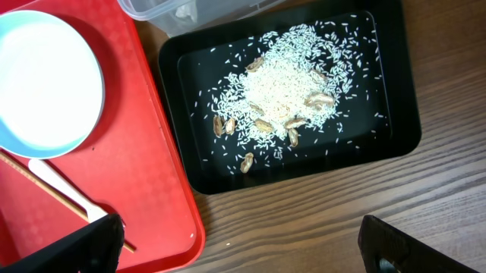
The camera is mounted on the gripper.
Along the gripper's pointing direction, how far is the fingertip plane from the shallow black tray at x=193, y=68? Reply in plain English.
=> The fingertips would draw level with the shallow black tray at x=193, y=68 after a forward move of 24.8 cm.
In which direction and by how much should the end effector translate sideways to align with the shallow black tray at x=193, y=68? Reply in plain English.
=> Compared with the fingertips, the shallow black tray at x=193, y=68 sits off to the side by 6.2 cm to the left.
